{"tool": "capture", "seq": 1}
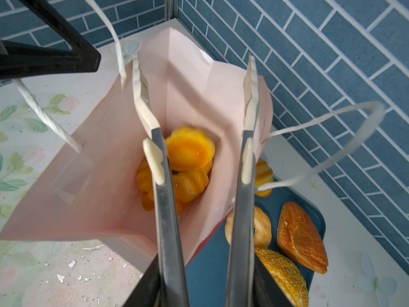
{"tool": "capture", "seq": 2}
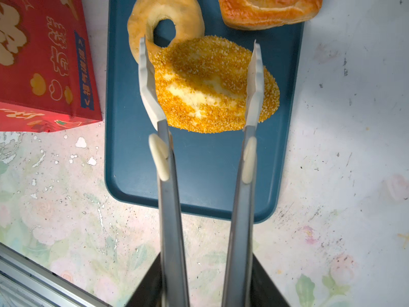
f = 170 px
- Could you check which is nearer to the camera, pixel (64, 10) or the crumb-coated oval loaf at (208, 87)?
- the crumb-coated oval loaf at (208, 87)
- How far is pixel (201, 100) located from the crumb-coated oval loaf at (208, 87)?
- 0.011 m
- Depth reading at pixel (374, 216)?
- 0.237 m
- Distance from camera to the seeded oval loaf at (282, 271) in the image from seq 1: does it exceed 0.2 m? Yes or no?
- yes
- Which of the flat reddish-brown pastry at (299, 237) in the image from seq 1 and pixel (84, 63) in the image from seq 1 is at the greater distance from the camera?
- the flat reddish-brown pastry at (299, 237) in the image from seq 1
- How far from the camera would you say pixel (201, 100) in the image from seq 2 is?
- 0.158 m
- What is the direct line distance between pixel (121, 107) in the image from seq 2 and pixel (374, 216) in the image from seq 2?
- 0.399 m
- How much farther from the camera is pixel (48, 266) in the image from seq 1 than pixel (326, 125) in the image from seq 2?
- 0.063 m
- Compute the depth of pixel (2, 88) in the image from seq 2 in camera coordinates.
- 0.169 m
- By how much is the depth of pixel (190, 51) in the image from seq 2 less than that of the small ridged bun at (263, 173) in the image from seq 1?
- 0.235 m
